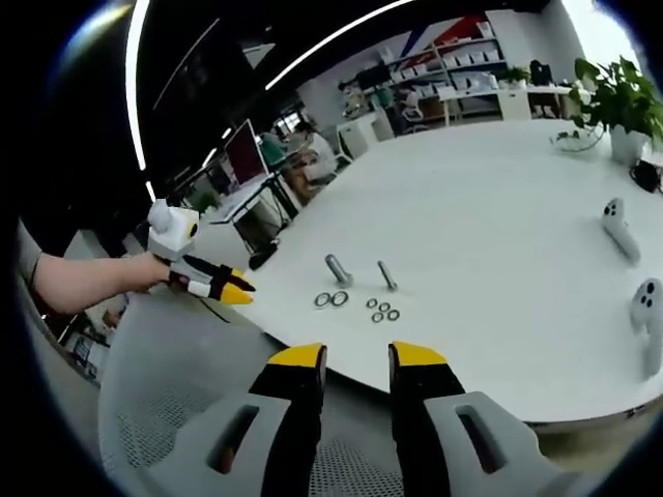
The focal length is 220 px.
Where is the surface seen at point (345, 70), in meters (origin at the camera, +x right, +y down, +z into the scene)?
(-0.083, -4.527, 4.230)

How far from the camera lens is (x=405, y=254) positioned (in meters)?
0.397

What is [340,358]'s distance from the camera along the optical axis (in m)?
0.288

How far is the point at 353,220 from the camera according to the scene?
0.588 metres

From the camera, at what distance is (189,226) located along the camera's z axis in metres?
0.245

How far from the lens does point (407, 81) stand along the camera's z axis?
4167 mm

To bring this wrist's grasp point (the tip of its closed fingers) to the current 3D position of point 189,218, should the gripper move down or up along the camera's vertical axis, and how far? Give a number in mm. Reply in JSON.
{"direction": "up", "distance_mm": 97}

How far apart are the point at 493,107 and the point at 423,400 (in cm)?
548.0

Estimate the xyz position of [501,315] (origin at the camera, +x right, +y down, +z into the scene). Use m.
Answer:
(0.197, 0.086, 0.223)

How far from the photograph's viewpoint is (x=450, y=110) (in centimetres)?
386.3

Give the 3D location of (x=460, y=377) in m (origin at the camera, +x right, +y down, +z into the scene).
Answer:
(0.128, 0.148, 0.195)

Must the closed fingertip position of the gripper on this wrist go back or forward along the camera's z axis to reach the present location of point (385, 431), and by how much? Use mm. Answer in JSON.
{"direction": "forward", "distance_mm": 55}

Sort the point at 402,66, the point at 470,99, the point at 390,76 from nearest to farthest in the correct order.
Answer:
the point at 390,76 → the point at 470,99 → the point at 402,66

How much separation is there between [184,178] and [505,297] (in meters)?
6.103

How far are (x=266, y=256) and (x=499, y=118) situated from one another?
4751 mm

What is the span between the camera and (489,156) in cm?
53.8

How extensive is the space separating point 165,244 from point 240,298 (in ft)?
0.447

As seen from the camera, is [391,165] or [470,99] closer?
[391,165]

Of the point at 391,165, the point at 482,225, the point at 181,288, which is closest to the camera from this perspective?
the point at 181,288

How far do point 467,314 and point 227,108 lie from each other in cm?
555.3

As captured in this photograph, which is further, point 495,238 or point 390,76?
point 390,76

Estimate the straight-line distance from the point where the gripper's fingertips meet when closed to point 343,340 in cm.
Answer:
20.5

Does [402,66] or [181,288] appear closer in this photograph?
[181,288]

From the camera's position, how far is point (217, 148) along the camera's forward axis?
4.429 m

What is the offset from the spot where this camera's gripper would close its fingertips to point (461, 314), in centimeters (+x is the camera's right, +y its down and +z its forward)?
(14.0, 3.3, 12.9)

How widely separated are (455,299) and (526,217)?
0.752 feet

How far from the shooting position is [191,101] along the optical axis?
2.517 meters
